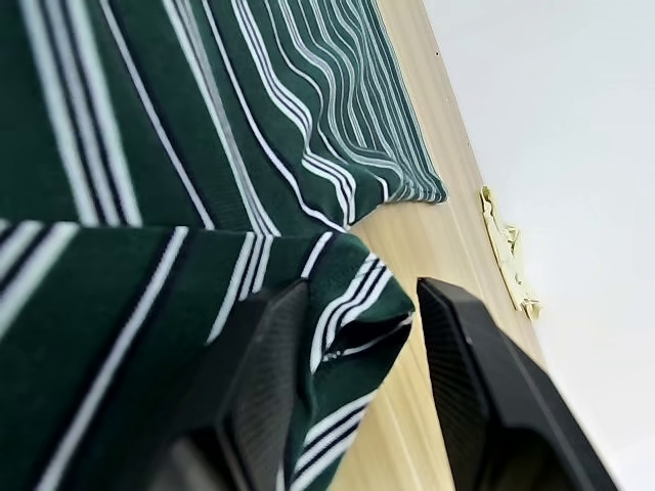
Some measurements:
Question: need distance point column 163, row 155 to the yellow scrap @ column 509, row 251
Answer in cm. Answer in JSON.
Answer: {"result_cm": 57.0}

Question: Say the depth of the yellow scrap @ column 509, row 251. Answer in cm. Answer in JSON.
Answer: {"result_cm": 53.7}

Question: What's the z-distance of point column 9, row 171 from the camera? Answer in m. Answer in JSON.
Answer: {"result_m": 0.071}

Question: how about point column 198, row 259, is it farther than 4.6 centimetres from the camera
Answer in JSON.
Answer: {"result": true}

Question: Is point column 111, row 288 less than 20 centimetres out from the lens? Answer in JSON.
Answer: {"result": true}

